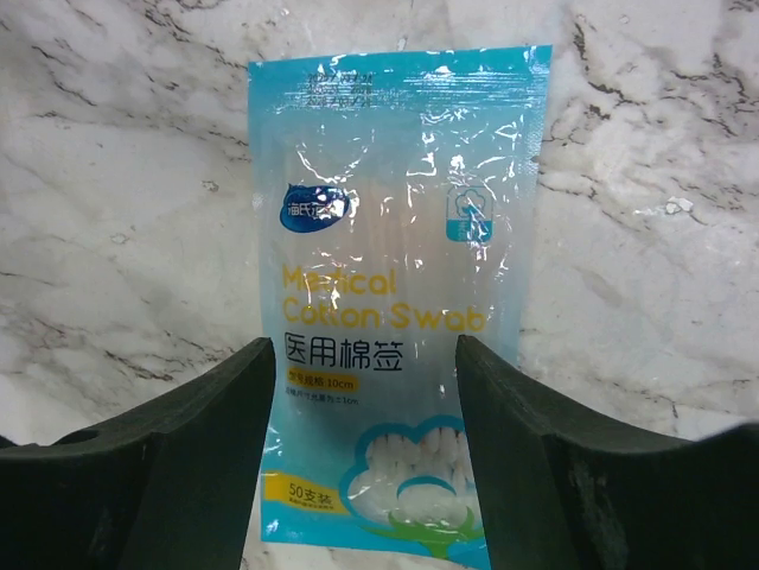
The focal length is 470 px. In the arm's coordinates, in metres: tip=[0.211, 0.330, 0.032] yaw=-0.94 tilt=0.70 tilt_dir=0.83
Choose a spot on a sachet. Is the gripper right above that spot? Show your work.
Sachet: pixel (397, 273)
Going straight down, the gripper lands at: (367, 343)
Error right in the image ≈ 0.009 m
Error up in the image ≈ 0.023 m
Image right, in the arm's axes = (cos(yaw), sin(yaw)) = (cos(-0.94), sin(-0.94)) = (0.590, -0.808)
Image up, in the arm's axes = (-sin(yaw), cos(yaw)) = (0.808, 0.590)
Move = error right · image right + error up · image up = 0.009 · (0.590, -0.808) + 0.023 · (0.808, 0.590) = (0.024, 0.006) m
Target = tip + move = (0.211, 0.330) + (0.024, 0.006) = (0.235, 0.336) m
Length of the move = √(0.024² + 0.006²) = 0.025 m
Lined up (within 0.02 m)? 0.025 ≥ 0.02, so no
